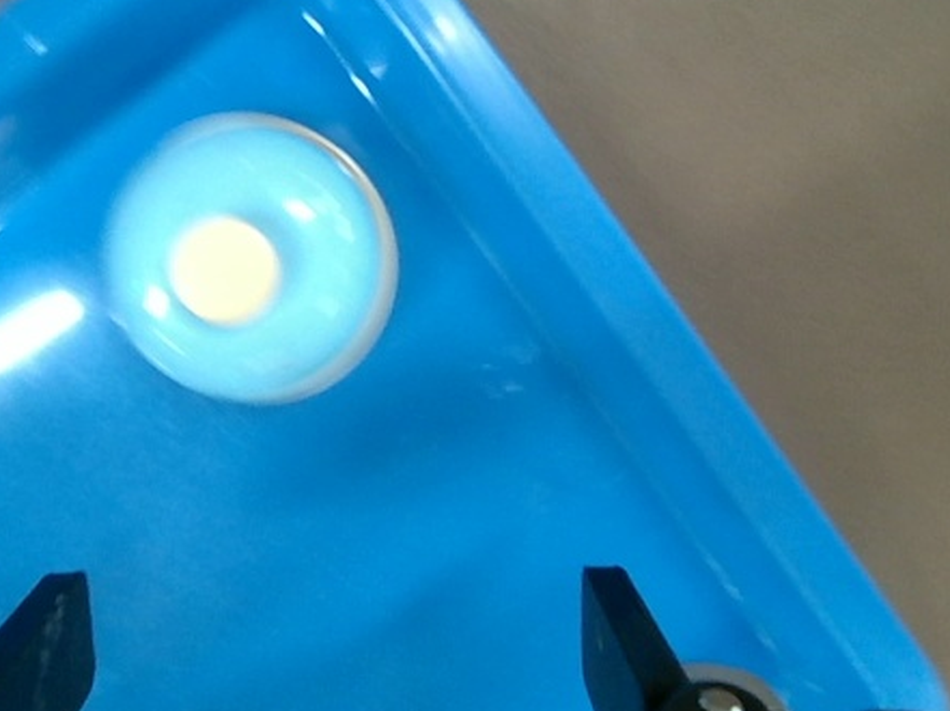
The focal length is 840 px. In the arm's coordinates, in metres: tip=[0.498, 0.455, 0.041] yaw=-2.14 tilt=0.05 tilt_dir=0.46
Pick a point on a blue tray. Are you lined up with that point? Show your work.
Blue tray: at (334, 574)
Where the gripper would land: (351, 509)
Error right in the picture ≈ -0.005 m
Error up in the picture ≈ -0.016 m
Picture right, in the arm's axes = (cos(yaw), sin(yaw)) = (cos(-2.14), sin(-2.14)) = (-0.539, -0.842)
Picture up, in the arm's axes = (-sin(yaw), cos(yaw)) = (0.842, -0.539)
Move = error right · picture right + error up · picture up = -0.005 · (-0.539, -0.842) + (-0.016) · (0.842, -0.539) = (-0.011, 0.013) m
Goal = tip + move = (0.498, 0.455) + (-0.011, 0.013) = (0.487, 0.468) m
Length of the move = √((-0.011)² + 0.013²) = 0.017 m
Lined up (within 0.02 m)? 0.017 < 0.02, so yes
